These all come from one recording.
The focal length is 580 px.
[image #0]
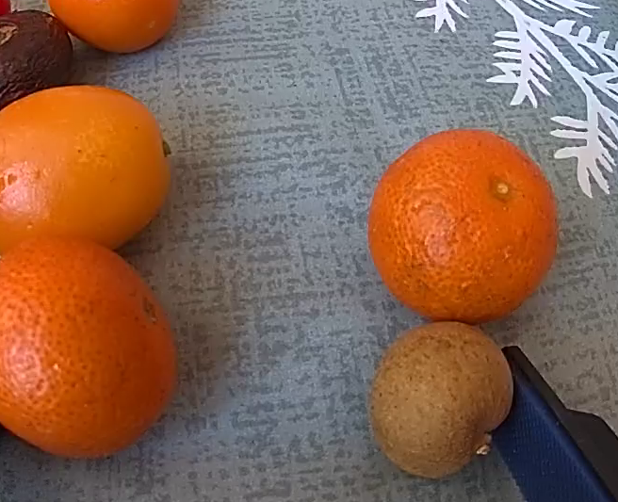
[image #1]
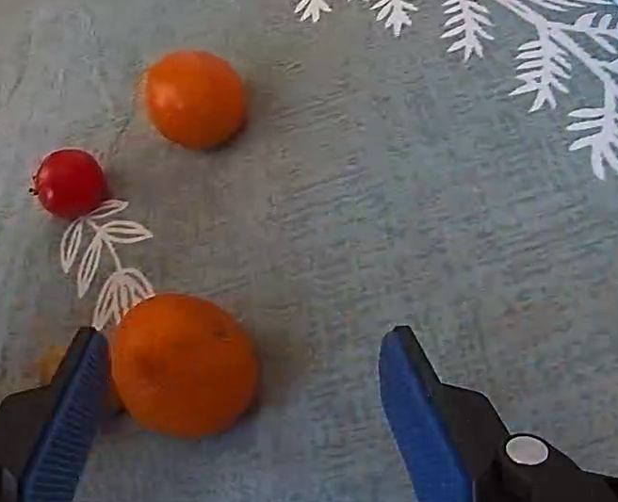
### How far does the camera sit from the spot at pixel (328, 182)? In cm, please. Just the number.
18.9

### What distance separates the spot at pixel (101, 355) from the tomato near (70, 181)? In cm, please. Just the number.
11.5

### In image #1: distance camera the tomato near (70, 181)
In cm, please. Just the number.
20.4

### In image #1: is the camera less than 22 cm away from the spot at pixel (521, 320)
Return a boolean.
true

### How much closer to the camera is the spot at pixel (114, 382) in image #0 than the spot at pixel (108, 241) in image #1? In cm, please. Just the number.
12.4

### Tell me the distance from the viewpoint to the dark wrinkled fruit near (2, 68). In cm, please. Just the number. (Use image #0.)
12.2

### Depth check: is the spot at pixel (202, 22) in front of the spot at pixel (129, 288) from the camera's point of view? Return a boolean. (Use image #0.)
false

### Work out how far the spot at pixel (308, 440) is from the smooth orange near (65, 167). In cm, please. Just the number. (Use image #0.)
6.9

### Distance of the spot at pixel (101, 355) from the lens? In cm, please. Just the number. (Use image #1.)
11.0

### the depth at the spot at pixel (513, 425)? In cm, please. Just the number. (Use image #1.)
13.1

